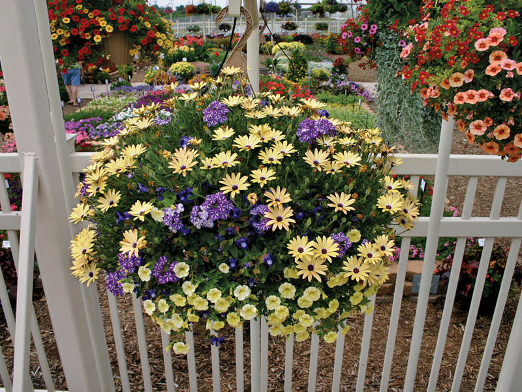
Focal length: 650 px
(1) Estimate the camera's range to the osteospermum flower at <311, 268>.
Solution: around 1.20 m
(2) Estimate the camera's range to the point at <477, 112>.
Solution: around 1.22 m
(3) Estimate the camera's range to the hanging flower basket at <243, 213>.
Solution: around 1.23 m
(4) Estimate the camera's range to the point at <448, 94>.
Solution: around 1.22 m
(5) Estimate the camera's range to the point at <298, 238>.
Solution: around 1.20 m
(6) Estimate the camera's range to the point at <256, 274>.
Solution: around 1.23 m
